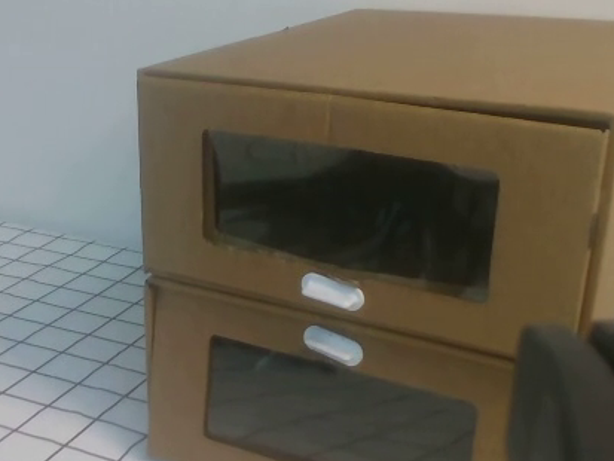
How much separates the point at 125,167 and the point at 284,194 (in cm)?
52.4

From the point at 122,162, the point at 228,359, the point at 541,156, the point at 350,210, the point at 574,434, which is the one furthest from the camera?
the point at 122,162

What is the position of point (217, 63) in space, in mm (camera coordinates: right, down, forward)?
(-57, -108, 572)

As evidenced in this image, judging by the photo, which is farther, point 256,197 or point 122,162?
point 122,162

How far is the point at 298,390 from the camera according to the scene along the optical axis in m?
0.57

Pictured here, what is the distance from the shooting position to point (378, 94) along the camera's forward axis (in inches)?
19.21

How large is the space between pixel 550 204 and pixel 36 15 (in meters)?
0.72

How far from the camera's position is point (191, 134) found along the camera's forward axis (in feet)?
1.79

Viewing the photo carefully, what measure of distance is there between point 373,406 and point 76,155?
2.019 feet

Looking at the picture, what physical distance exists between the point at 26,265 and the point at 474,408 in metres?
0.64

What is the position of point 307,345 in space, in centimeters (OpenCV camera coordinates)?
(0.0, 7.2, 56.0)

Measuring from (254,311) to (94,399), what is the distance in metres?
0.23

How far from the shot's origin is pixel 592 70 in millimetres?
536

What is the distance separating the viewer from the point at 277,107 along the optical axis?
0.51 m

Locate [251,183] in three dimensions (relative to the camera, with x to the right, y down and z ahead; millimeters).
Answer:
(-33, -28, 538)

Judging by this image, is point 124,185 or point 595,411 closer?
point 595,411

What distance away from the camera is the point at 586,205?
448mm

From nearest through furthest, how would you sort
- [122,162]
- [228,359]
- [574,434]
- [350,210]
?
[574,434] → [350,210] → [228,359] → [122,162]

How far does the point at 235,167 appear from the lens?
0.54 metres

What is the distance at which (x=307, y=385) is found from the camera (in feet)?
1.87

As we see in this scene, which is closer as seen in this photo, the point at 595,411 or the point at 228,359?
the point at 595,411

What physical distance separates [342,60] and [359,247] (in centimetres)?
13.4

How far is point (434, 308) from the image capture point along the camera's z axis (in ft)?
1.66
